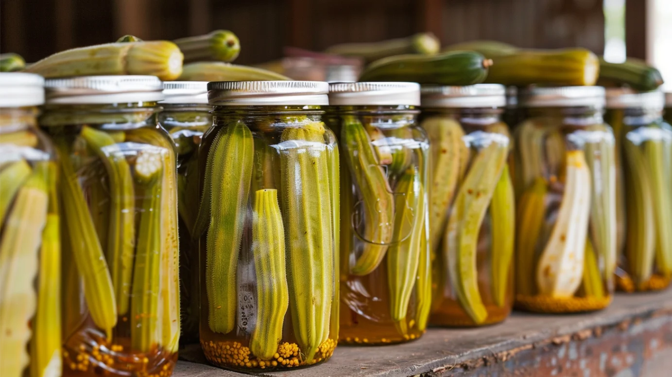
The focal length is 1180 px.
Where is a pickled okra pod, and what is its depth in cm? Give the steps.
Position in the image: (308, 233)
Opposite edges: (304, 126), (312, 359)
Apparent span = sqrt((312 - 304)**2 + (359 - 126)**2) = 233 px
Actual span ~ 14.8 cm
Distance from the camera = focal length * actual span / apparent span = 1180 * 14.8 / 233 = 75.0 cm
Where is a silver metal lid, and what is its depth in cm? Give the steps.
Position in the image: (267, 93)
Opposite edges: (208, 93), (327, 91)
Apparent span = sqrt((327 - 208)**2 + (93 - 91)**2) = 119 px
Actual span ~ 7.5 cm
Distance from the camera = focal length * actual span / apparent span = 1180 * 7.5 / 119 = 74.4 cm
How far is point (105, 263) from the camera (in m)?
0.693
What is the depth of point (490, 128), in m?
0.906
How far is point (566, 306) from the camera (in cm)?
96.2
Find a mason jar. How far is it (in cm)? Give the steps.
Position in the image: (268, 227)
Opposite edges: (267, 368), (268, 81)
Apparent span = sqrt((268 - 267)**2 + (368 - 81)**2) = 287 px
Actual span ~ 18.2 cm
Distance from the camera = focal length * actual span / apparent span = 1180 * 18.2 / 287 = 74.8 cm
